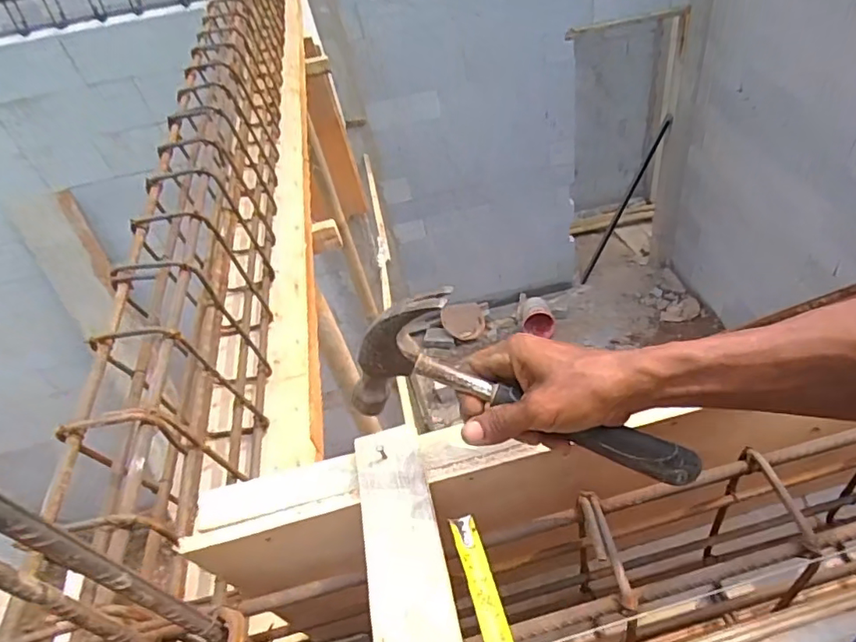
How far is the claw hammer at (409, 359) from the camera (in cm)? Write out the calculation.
Edges: (356, 383), (701, 462)
Actual span across the view ≈ 24.3 cm
Span in pixels = √((701 - 356)² + (462 - 383)²) = 354 px
Focal length ≈ 550 px
Distance from the camera = focal length · actual span / span in pixels = 550 · 24.3 / 354 = 37.8 cm
